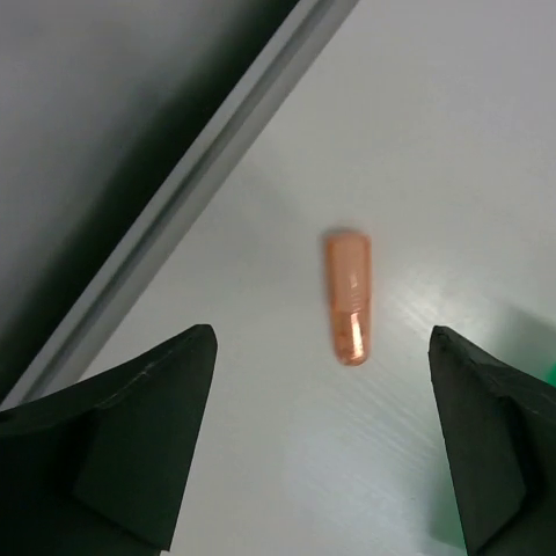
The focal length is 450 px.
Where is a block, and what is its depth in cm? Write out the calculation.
Location: (348, 295)
Edge pixels: (346, 228), (346, 365)
Apparent size = 365 - 228 = 137 px
Real size ≈ 8.9 cm
Depth = focal length * real size / apparent size = 450 * 8.9 / 137 = 29.2 cm
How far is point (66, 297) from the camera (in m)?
0.32
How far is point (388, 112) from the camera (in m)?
0.28
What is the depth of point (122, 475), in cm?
8.7
